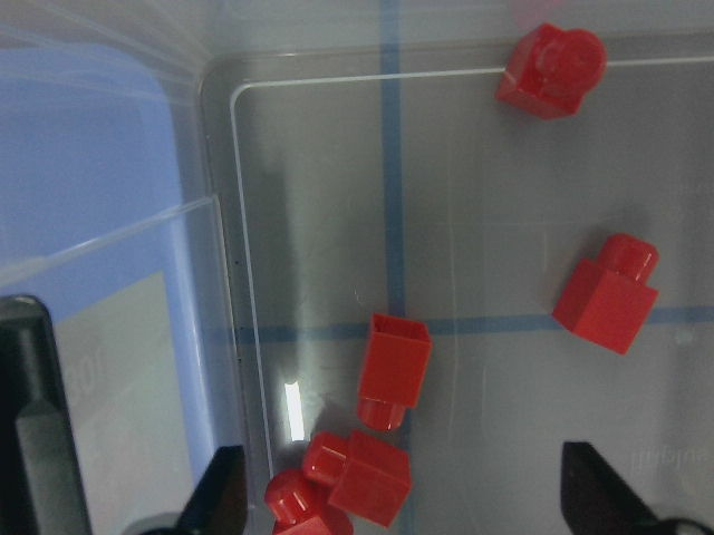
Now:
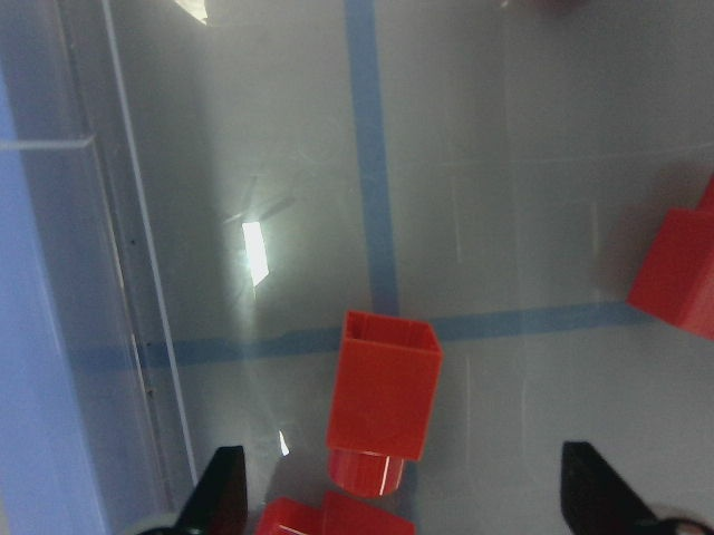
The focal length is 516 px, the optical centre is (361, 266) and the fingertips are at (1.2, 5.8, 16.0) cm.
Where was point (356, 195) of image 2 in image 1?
[381, 240]
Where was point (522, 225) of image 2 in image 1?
[488, 263]
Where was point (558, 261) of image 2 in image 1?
[509, 287]
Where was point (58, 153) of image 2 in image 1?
[199, 209]
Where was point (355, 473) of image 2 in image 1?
[373, 414]
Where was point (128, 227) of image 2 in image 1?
[234, 253]
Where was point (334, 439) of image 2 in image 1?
[362, 392]
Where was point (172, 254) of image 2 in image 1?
[262, 272]
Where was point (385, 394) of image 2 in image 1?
[395, 366]
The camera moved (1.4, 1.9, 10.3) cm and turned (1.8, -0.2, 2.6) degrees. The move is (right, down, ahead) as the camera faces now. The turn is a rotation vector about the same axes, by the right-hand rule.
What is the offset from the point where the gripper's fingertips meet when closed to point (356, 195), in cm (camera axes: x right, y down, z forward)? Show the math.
Match in image 1: (381, 240)
Lens distortion: small
With the camera's turn undone = (381, 240) rotated by (-1.8, 0.2, -2.6) degrees = (382, 255)
Shift in y = 255 − 195 = 60 px
Pixels from centre = 255 − 266 = -11 px
Depth = (focal length × move down − pixels from centre × move ahead) / shift = (516 × 1.9 − (-11) × 10.3) / 60 = (980.4 − (-113.3)) / 60 = 1093.7 / 60 = 18.2 cm
Right of the camera = (x − centre x) × depth / focal length = (356 − 361) × 18.2 / 516 = -0.2 cm
Down from the camera = (y − centre y) × depth / focal length = (195 − 266) × 18.2 / 516 = -2.5 cm
Offset = (right, down, depth) − fingertips = (-0.2, -2.5, 18.2) − (1.2, 5.8, 16.0) = (-1.4, -8.3, 2.2) cm
Is that point where the fingertips would close? no
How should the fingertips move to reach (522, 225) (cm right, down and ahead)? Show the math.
Match in image 1: (488, 263)
Lens distortion: small
With the camera's turn undone = (488, 263) rotated by (-1.8, 0.2, -2.6) degrees = (490, 273)
Shift in y = 273 − 225 = 48 px
Pixels from centre = 273 − 266 = 7 px
Depth = (focal length × move down − pixels from centre × move ahead) / shift = (516 × 1.9 − 7 × 10.3) / 48 = (980.4 − 72.1) / 48 = 908.3 / 48 = 18.9 cm
Right of the camera = (x − centre x) × depth / focal length = (522 − 361) × 18.9 / 516 = 5.9 cm
Down from the camera = (y − centre y) × depth / focal length = (225 − 266) × 18.9 / 516 = -1.5 cm
Offset = (right, down, depth) − fingertips = (5.9, -1.5, 18.9) − (1.2, 5.8, 16.0) = (4.7, -7.3, 2.9) cm
Is that point where the fingertips would close? no
